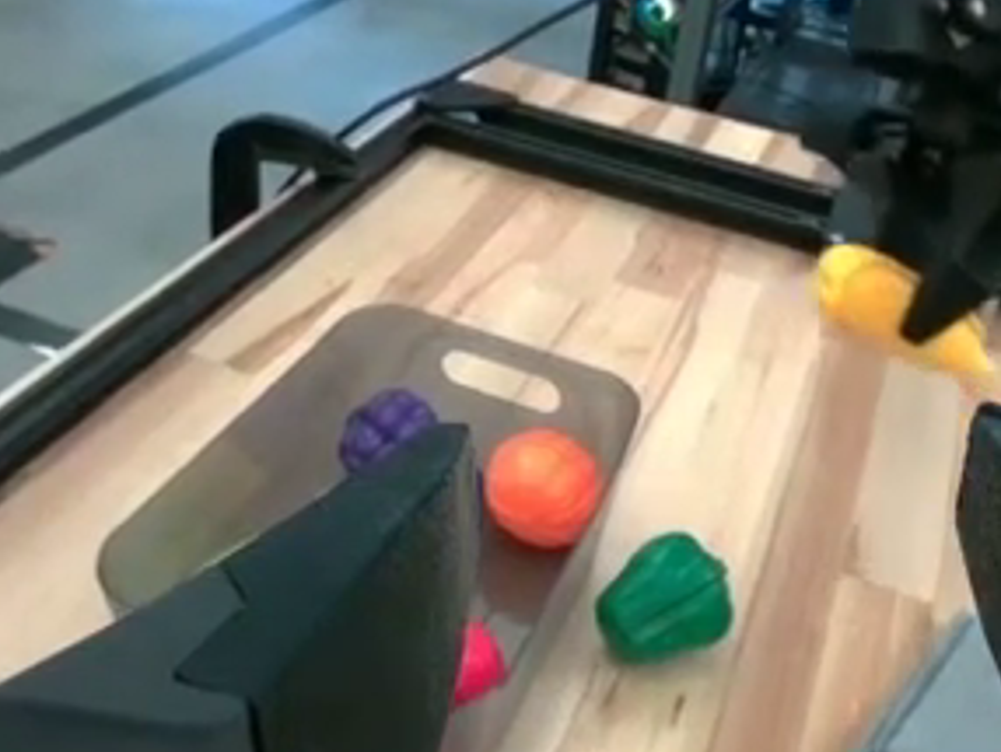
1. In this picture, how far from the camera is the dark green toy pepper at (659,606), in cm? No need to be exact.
Somewhere near 45 cm.
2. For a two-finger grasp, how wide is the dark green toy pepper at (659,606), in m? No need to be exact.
Looks like 0.05 m.
